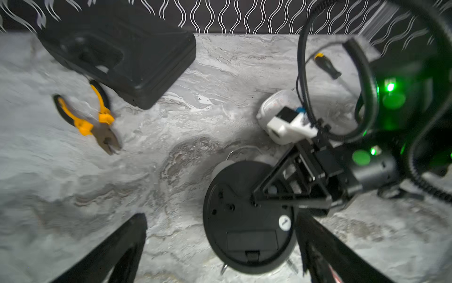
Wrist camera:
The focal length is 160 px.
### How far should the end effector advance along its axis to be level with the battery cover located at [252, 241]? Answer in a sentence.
Looking down the gripper's axis, the fingertips are behind the battery cover located at [252, 241] by 40 millimeters.

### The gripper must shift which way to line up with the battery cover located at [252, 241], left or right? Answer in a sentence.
To grasp the battery cover located at [252, 241], the jaws have to slide right.

